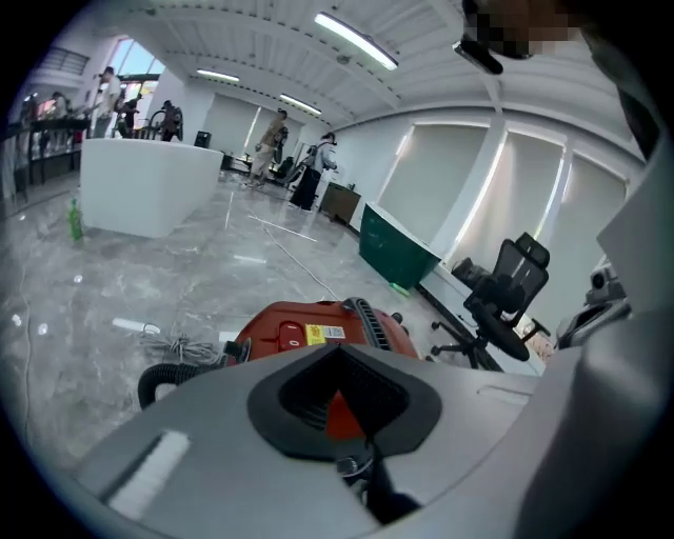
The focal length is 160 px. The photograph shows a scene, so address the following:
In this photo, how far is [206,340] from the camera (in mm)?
450

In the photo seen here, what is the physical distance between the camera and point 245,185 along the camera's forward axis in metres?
2.95

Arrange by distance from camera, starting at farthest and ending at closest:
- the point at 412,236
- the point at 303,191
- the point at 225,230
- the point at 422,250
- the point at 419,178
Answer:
1. the point at 303,191
2. the point at 419,178
3. the point at 412,236
4. the point at 422,250
5. the point at 225,230

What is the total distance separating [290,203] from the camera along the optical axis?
122.02 inches

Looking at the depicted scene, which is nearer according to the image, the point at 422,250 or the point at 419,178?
the point at 422,250

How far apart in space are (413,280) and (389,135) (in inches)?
125.62

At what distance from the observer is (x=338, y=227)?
302.1 centimetres

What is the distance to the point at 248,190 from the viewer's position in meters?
2.74

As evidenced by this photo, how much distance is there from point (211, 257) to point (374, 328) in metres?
1.02

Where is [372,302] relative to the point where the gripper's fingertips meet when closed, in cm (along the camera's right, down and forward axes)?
(27.2, 22.7, 107.9)

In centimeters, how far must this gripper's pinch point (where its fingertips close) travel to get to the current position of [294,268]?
105.9

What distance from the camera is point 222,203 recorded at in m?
1.58

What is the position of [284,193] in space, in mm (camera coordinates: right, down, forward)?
(-1452, -2088, 4167)

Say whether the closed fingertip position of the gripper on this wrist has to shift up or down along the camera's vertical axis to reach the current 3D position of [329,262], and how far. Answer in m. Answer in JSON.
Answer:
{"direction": "up", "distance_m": 0.088}

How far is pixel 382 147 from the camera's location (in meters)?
2.88

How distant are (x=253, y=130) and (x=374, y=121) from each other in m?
3.84

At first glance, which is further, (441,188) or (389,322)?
(441,188)

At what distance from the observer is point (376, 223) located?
1797 millimetres

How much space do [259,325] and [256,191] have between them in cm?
360.6

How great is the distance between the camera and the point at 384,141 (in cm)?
283.7

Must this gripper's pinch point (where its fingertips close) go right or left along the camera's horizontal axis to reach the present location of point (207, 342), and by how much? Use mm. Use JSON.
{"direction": "left", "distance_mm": 467}

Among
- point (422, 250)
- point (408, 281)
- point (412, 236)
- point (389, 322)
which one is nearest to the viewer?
point (389, 322)

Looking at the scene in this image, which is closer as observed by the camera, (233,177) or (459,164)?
(459,164)

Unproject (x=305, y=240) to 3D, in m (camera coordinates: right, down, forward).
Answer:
(-0.328, -0.283, 1.703)

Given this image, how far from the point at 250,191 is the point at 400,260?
295.5 cm

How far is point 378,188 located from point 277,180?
4.11 metres

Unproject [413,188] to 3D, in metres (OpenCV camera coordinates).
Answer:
(1.299, -1.304, 2.357)
